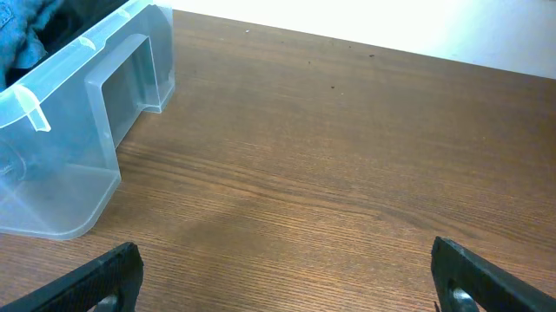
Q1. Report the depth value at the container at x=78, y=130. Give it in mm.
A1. About 199 mm.

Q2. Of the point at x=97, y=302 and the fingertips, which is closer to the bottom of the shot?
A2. The point at x=97, y=302.

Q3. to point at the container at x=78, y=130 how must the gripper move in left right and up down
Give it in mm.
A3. Left: 141 mm, then up: 4 mm.

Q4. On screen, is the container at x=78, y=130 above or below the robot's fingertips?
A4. Above.

